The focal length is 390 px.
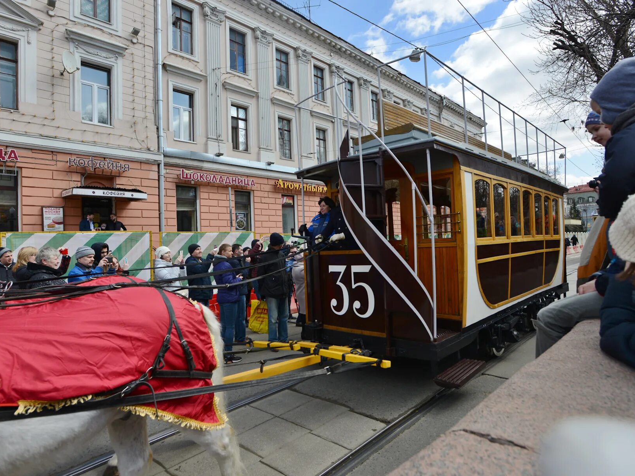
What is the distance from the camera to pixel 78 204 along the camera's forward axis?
437 inches

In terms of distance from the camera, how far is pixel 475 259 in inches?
178

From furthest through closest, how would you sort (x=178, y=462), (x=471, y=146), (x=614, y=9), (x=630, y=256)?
(x=614, y=9)
(x=471, y=146)
(x=178, y=462)
(x=630, y=256)

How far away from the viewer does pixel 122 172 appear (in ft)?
39.1

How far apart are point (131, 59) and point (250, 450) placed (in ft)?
42.8

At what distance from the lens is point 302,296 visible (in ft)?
18.7

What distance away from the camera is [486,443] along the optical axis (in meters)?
1.06

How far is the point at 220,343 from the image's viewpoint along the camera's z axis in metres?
2.81

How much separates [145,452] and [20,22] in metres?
12.5

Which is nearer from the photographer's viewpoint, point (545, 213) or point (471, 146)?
point (471, 146)

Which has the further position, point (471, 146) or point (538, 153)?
point (538, 153)

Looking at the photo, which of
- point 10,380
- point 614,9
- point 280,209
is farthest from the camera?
point 280,209

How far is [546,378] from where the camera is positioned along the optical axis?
55.1 inches

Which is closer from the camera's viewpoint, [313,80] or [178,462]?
[178,462]

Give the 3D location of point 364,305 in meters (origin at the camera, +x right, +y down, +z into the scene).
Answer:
(0.51, 0.73, 4.27)

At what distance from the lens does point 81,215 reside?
11186 millimetres

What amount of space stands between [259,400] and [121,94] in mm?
11488

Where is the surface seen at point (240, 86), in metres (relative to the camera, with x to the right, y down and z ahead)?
(-3.00, -5.88, 15.23)

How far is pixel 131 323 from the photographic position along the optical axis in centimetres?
226

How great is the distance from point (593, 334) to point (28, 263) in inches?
181

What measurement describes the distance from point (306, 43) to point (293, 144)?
4.79m

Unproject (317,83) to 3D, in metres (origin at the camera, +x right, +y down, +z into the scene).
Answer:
(0.01, -7.39, 18.81)

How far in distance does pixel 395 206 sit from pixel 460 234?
141cm
